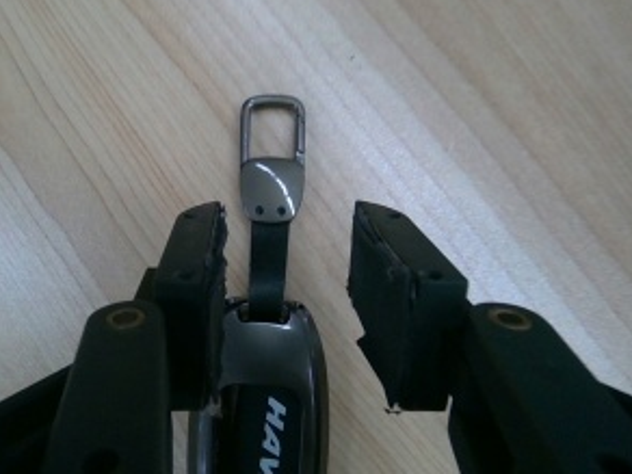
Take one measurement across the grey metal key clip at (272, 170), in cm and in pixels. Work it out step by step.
Physical size ≈ 4.2 cm
Edge pixels: (272, 96), (272, 221)
Apparent size = 221 - 96 = 125 px
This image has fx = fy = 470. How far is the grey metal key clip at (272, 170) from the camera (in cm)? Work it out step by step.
Distance = focal length × physical size / apparent size = 470 × 4.2 / 125 = 15.8 cm
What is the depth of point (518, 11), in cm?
15.7
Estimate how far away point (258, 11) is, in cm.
16.3
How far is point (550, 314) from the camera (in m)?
0.149
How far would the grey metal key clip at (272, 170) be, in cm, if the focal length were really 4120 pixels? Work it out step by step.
Distance = focal length × physical size / apparent size = 4120 × 4.2 / 125 = 138.4 cm
